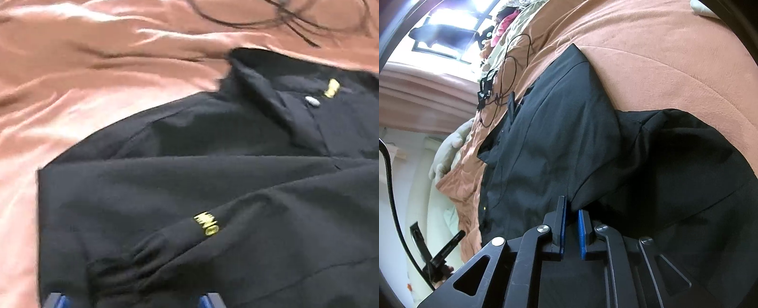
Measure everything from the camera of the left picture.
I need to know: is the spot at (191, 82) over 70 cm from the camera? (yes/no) no
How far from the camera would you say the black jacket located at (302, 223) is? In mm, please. Maybe 212 mm.
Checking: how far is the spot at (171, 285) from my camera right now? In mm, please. 182 mm from the camera.
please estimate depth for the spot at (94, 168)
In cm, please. 25.9 cm, roughly.
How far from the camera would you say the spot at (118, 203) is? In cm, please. Estimated at 23.2 cm.
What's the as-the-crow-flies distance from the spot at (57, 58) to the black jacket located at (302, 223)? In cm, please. 37.3 cm
